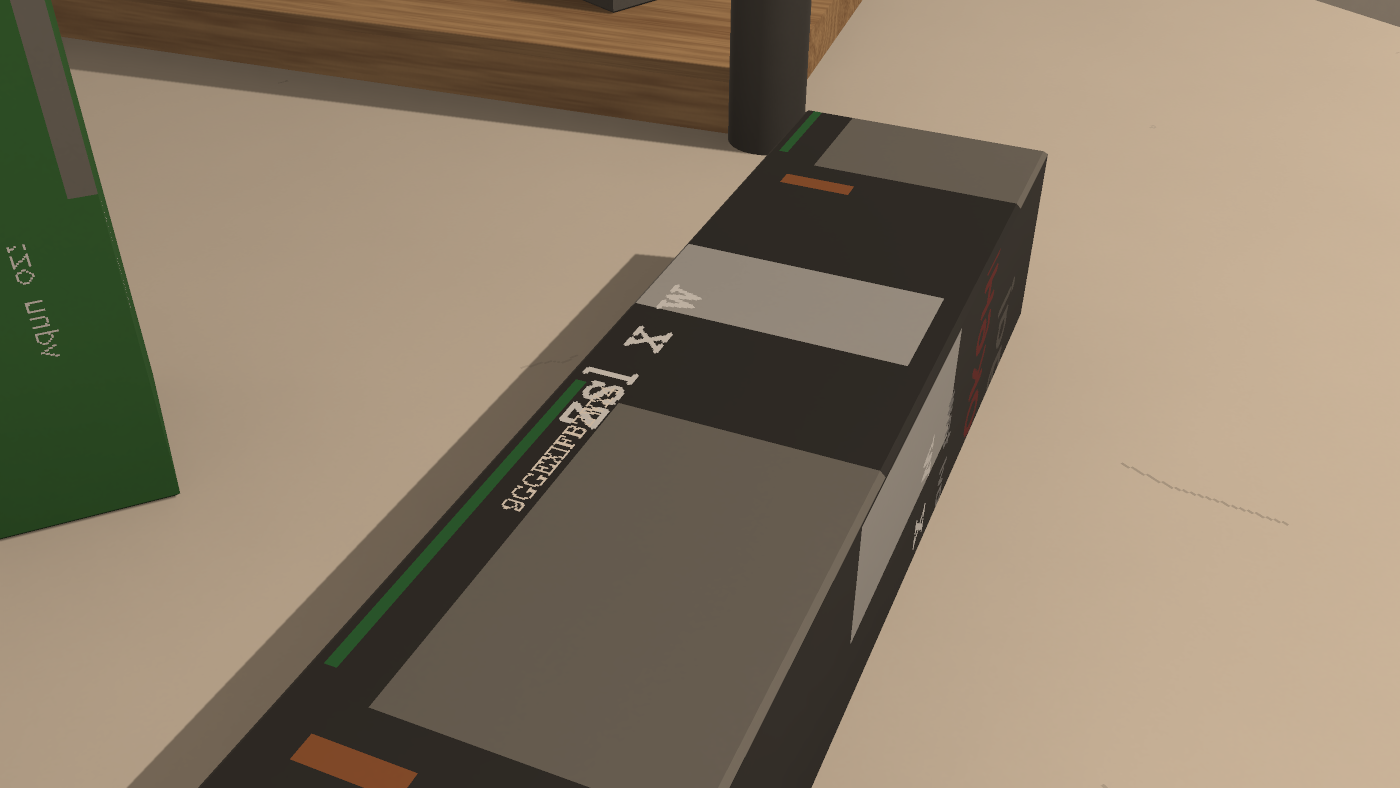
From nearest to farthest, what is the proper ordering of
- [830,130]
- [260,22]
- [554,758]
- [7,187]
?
1. [554,758]
2. [7,187]
3. [830,130]
4. [260,22]

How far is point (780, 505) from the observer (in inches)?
6.62

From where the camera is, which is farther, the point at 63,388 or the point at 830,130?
the point at 830,130

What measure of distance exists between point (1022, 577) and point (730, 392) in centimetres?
5.9

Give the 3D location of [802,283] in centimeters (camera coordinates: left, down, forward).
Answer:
(-1.6, -1.7, 21.2)

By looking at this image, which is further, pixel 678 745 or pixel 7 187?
pixel 7 187

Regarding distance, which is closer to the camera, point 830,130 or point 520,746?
point 520,746

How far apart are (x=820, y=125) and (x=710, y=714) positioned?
0.492 feet

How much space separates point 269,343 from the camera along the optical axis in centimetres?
26.4

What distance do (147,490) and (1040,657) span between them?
0.145 m

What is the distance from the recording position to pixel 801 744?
0.163 metres

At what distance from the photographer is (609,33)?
1.199ft

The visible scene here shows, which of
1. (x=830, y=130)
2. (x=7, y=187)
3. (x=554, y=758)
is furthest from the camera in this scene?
(x=830, y=130)

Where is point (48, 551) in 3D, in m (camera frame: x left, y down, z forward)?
(0.103, 0.025, 0.214)

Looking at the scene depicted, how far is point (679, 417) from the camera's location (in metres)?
0.183

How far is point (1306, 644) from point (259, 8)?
1.031 ft

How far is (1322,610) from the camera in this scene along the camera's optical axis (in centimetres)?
20.6

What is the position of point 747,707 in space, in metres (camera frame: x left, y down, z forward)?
(-0.005, 0.033, 0.141)

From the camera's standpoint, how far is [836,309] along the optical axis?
0.206 meters

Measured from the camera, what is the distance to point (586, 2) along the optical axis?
38.5cm

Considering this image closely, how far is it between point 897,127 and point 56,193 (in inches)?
5.86

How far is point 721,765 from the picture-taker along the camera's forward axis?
135 millimetres

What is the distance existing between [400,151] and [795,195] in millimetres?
137
